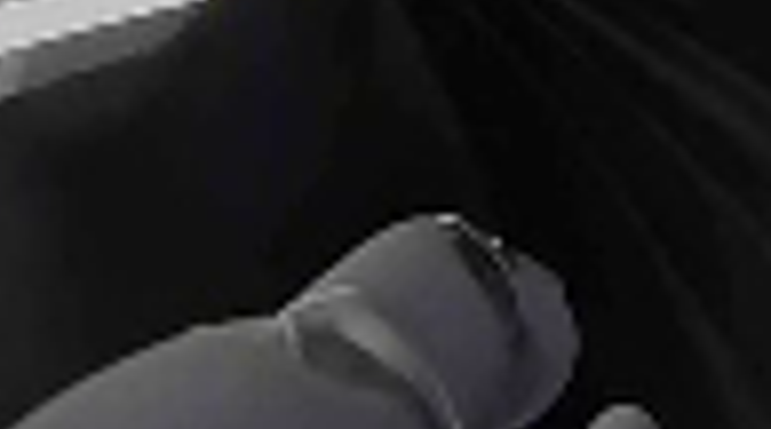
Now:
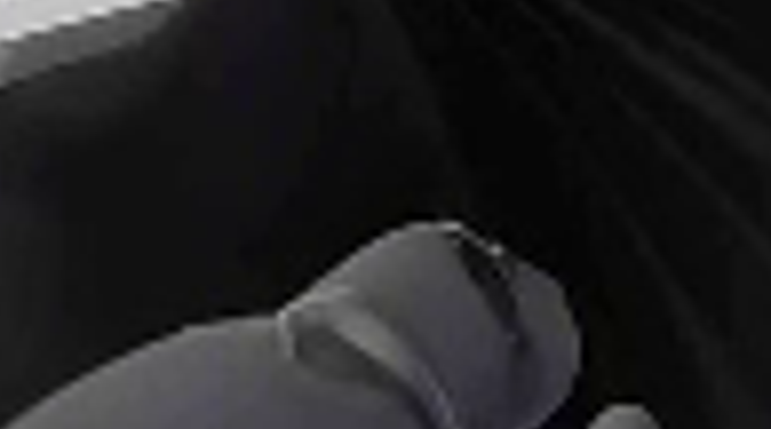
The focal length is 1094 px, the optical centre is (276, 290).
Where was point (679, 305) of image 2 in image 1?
[688, 310]
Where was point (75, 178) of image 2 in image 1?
[89, 186]
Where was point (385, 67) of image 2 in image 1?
[399, 76]
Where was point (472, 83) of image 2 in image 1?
[487, 93]
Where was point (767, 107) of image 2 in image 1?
out of view
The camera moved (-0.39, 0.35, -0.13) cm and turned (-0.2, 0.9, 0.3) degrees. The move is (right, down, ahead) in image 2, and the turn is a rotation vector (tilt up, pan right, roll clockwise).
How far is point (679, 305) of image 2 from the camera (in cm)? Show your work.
Same point in image 1: (688, 310)
Lens distortion: too large to triangulate
Estimated depth ≈ 109.9 cm
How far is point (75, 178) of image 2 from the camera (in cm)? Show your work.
Same point in image 1: (89, 186)
Lens distortion: too large to triangulate
Estimated depth ≈ 128.7 cm
